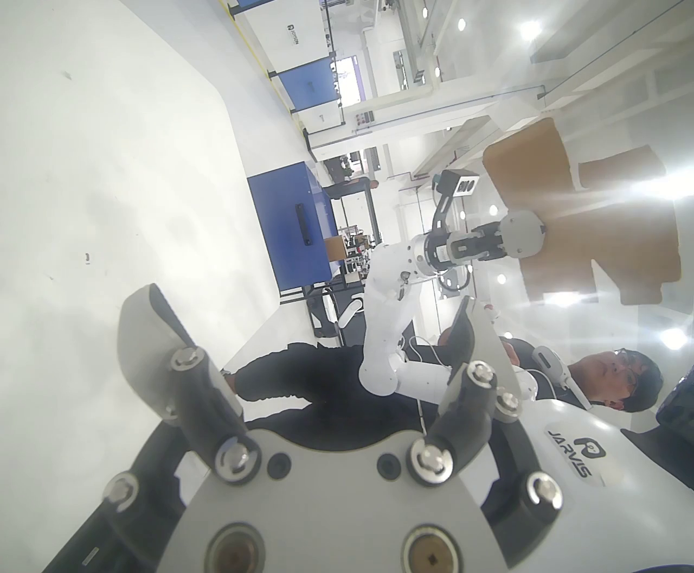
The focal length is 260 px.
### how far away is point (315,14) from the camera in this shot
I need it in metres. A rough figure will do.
3.2

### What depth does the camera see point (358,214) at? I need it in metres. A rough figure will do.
6.5

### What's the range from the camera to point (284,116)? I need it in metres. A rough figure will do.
4.7

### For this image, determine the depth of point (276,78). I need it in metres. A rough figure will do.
4.2

